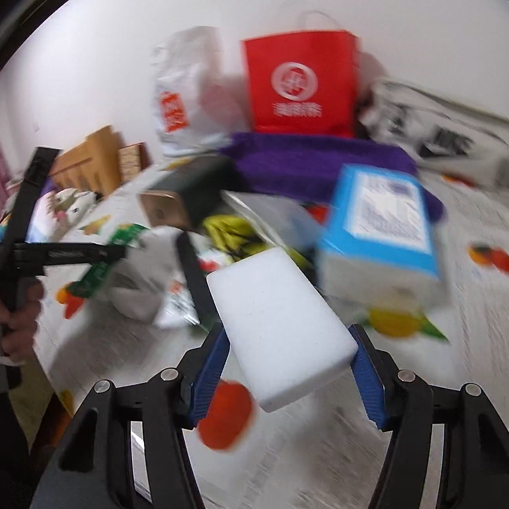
If the white sponge block located at column 290, row 345 is the reference, is the red paper bag located at column 301, row 74 farther from the camera or closer? Format: JSON
Answer: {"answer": "farther"}
vertically in the picture, does the red paper bag located at column 301, row 74 go down or up to reach the white sponge block located at column 290, row 345? Format: JSON
Answer: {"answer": "down"}
Based on the photo, is the white sponge block located at column 290, row 345 too wide to grip with fingers that open to 0.9 inches? Format: JSON
Answer: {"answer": true}
